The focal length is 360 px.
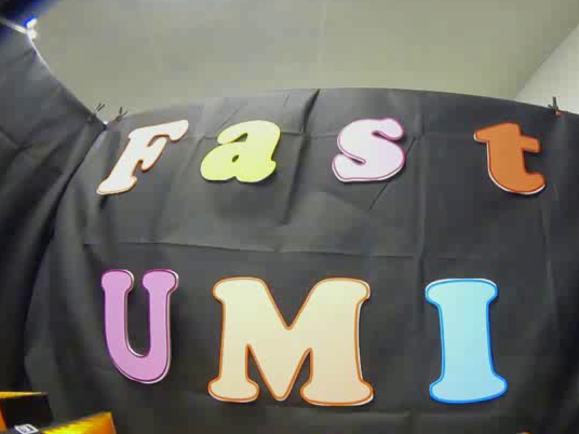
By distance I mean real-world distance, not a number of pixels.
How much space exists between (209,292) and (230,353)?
17.4cm

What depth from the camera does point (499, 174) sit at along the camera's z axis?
0.83 metres

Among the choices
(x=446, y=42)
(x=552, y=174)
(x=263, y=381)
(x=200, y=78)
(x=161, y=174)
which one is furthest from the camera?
(x=200, y=78)

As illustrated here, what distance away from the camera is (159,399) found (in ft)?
2.35

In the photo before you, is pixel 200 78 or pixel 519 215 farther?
pixel 200 78

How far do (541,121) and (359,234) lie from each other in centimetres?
77.6

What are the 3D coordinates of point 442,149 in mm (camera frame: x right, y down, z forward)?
(413, -233, 904)

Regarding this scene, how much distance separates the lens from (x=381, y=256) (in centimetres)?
78.1

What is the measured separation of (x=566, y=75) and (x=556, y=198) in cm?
130.3

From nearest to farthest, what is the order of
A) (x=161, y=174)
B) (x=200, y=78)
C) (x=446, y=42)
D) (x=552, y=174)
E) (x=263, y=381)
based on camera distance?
(x=263, y=381)
(x=552, y=174)
(x=161, y=174)
(x=446, y=42)
(x=200, y=78)

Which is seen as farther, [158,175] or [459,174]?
[158,175]

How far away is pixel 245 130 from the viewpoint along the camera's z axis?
43.14 inches

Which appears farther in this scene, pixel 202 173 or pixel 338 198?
pixel 202 173

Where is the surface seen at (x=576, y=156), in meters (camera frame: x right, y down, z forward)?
(0.845, -0.276, 0.796)

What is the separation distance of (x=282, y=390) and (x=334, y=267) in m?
0.34

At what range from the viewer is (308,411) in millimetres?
641

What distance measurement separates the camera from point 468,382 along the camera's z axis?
0.58 metres

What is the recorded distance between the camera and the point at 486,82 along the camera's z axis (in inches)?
85.27

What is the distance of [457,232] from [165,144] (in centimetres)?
99.7

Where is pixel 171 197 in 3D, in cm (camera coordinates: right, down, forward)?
(-36.3, -8.2, 100.4)

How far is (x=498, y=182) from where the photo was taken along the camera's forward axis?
0.81 m

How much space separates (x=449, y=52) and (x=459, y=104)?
4.835 ft

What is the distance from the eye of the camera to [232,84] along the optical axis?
9.107 ft
